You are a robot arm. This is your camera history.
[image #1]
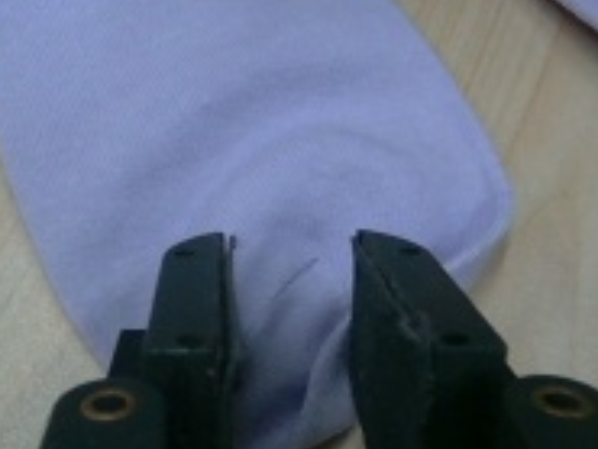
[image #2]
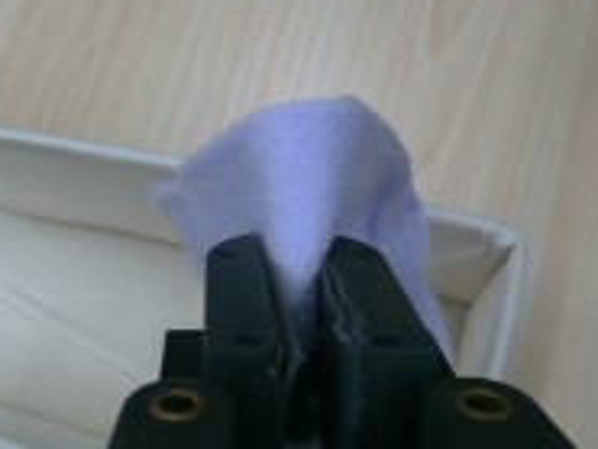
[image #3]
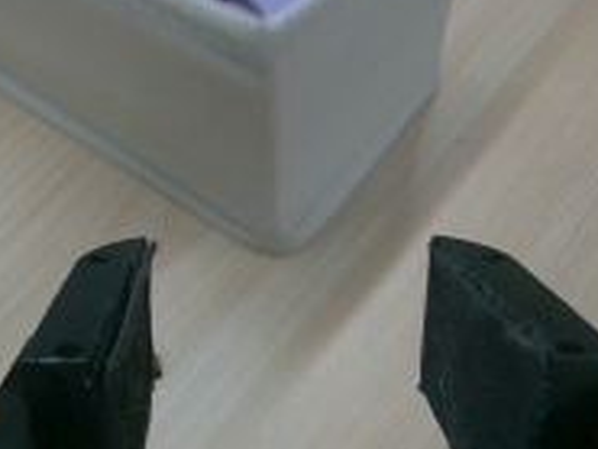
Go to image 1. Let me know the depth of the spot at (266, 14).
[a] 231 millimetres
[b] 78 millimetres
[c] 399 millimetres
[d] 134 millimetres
d
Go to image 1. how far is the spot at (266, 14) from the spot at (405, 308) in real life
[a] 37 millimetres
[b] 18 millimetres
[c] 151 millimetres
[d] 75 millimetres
d
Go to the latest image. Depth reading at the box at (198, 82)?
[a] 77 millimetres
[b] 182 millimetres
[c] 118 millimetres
b
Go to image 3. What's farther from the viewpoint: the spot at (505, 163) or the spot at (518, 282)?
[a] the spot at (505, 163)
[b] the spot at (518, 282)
a
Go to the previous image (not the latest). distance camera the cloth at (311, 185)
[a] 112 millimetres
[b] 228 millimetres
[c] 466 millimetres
a
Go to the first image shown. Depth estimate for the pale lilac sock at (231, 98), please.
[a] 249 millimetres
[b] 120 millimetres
b
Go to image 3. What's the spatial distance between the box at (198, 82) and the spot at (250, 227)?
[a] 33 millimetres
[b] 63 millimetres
b
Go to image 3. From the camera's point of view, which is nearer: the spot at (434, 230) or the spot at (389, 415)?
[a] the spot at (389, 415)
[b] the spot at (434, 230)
a
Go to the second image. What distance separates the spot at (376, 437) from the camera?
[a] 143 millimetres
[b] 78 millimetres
b
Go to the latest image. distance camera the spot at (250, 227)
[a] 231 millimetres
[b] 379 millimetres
a
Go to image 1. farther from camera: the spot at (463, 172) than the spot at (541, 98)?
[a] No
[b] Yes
a
